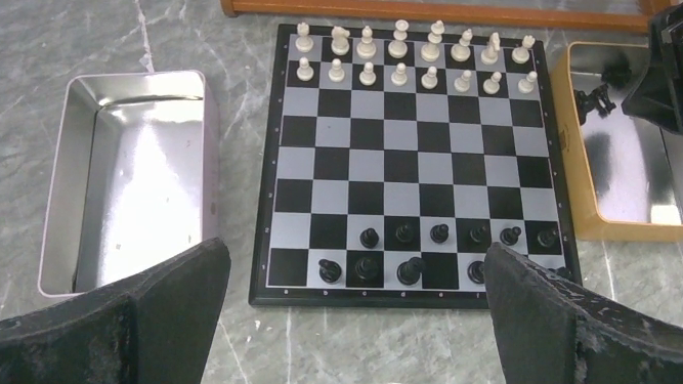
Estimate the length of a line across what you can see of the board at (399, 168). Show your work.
Actual size ≈ 27.9 cm
Endpoints: (263, 164), (563, 173)
Apparent size = √((563 - 263)² + (173 - 164)²) = 300 px
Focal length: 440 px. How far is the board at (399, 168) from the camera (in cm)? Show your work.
Distance from the camera = focal length × actual size / apparent size = 440 × 27.9 / 300 = 40.9 cm
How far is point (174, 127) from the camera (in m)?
0.420
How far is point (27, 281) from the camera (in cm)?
36.0
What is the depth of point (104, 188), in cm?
39.3
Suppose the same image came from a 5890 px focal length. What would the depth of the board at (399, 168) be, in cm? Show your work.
Distance from the camera = focal length × actual size / apparent size = 5890 × 27.9 / 300 = 547.8 cm
